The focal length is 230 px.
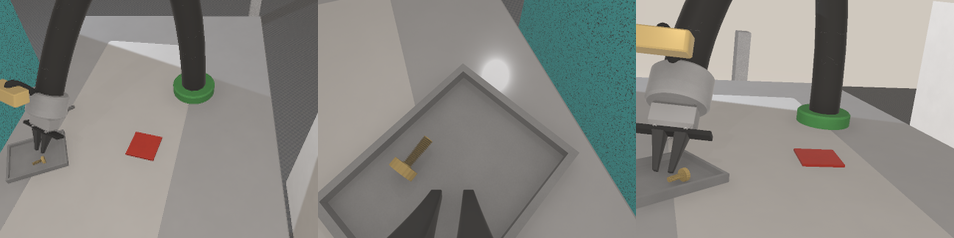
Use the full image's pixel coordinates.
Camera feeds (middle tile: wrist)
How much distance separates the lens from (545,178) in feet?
0.405

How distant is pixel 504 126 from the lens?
5.32 inches

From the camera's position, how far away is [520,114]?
5.14 inches

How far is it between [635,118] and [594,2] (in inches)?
8.03

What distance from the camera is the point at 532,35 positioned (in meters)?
0.611

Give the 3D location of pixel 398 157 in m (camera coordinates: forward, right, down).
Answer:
(0.128, -0.044, 0.021)

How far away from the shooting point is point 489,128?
135 millimetres

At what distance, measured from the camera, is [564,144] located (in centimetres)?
12.4

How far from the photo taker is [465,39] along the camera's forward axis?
16.5 centimetres

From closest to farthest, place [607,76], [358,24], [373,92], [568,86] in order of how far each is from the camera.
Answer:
1. [373,92]
2. [358,24]
3. [607,76]
4. [568,86]

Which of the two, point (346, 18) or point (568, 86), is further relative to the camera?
point (568, 86)

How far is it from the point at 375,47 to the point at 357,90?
1.38 inches

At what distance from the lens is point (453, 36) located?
0.166 meters

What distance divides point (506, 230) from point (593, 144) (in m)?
0.479

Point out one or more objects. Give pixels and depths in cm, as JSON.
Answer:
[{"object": "bolt", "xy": [406, 164], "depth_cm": 11.7}, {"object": "tray", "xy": [455, 162], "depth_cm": 12.7}]

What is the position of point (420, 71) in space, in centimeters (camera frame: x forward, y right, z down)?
(15.4, -3.8, -3.2)

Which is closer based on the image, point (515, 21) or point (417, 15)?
point (417, 15)

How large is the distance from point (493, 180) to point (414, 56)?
0.099m
